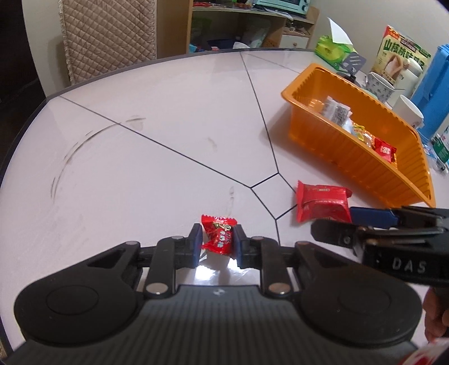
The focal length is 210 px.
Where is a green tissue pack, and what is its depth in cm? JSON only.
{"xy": [332, 50], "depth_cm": 52.0}
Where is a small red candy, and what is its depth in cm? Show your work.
Pixel: (218, 234)
Endpoints: (213, 252), (219, 216)
Size in the image = √((219 - 213)² + (252 - 216)²) = 36 px
Actual size ≈ 2.8 cm
Distance from the camera = focal length · actual size / size in the image = 210 · 2.8 / 36 = 16.3 cm
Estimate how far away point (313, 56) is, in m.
0.572
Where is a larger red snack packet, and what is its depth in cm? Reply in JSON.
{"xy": [322, 203], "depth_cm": 18.6}
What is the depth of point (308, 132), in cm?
25.7
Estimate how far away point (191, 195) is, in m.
0.214
